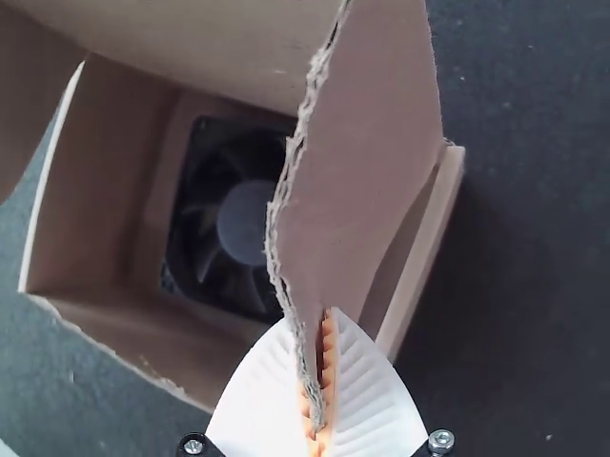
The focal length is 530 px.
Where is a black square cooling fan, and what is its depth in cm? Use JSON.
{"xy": [233, 228], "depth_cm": 25.0}
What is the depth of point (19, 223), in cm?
34.3
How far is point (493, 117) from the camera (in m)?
0.246
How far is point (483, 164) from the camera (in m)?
0.248
